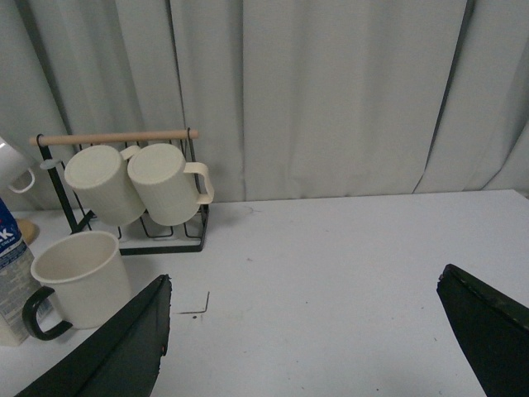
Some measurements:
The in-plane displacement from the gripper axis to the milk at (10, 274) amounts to 282 millimetres left and 172 millimetres down.
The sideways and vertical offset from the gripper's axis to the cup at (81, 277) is 205 millimetres left and 175 millimetres down.
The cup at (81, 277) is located 328 millimetres from the end effector's fingertips.
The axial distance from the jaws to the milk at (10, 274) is 188 millimetres.
